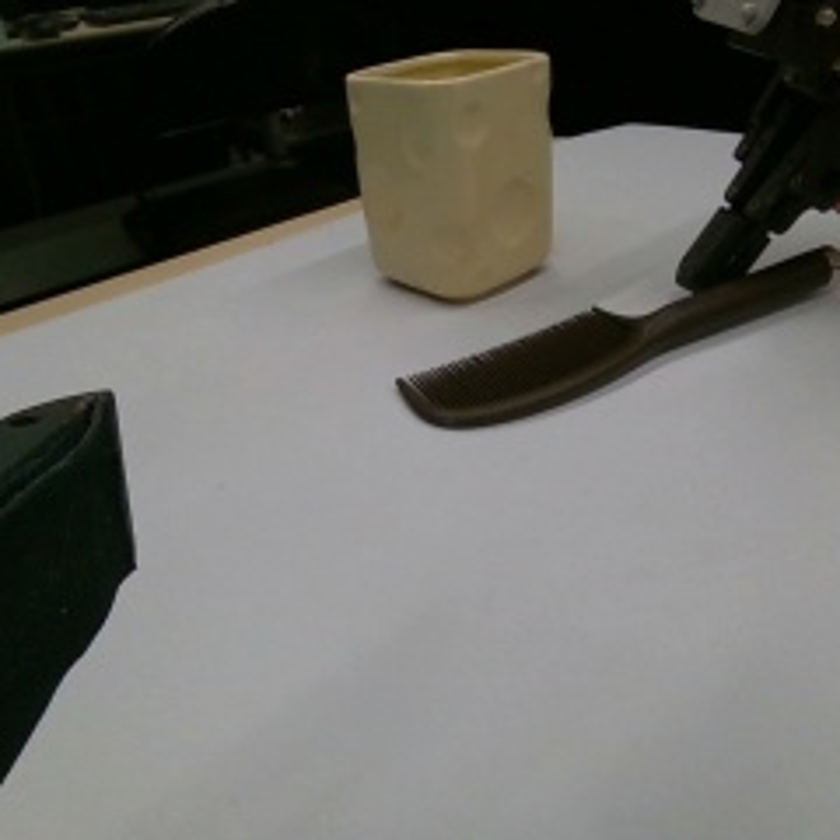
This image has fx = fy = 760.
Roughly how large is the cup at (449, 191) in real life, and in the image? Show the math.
True size ≈ 13.6 cm
Edges: (449, 54), (449, 299)
Size in the image = 299 - 54 = 245 px
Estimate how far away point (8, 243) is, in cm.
149.9
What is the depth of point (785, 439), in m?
0.28
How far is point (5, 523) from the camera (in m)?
0.07
